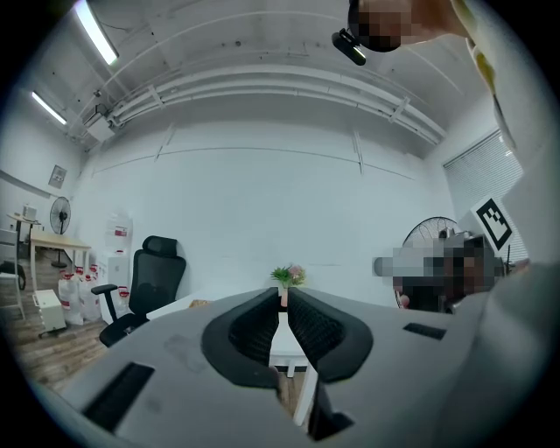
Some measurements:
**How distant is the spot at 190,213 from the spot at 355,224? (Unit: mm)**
~1518mm

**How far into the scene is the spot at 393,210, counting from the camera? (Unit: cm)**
Roughly 116.1cm.

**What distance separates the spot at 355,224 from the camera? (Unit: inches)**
Maybe 43.9in.

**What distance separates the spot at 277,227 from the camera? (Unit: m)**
It's 1.083m away.

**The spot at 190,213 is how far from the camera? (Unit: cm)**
Somewhere near 106.9cm.

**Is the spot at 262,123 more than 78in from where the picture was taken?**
No

